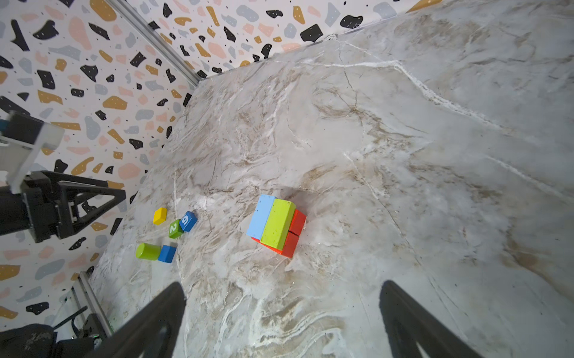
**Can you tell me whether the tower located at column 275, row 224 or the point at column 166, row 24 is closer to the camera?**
The tower located at column 275, row 224.

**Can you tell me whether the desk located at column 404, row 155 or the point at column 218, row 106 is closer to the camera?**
The desk located at column 404, row 155.

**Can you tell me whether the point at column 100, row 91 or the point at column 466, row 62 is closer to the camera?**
The point at column 466, row 62.

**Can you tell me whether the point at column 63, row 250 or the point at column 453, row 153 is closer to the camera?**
The point at column 453, row 153.

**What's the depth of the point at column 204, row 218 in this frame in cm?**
Close to 42 cm.

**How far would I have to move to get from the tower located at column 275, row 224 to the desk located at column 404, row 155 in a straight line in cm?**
Roughly 19 cm.

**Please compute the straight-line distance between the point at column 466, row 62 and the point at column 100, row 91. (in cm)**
roughly 89 cm

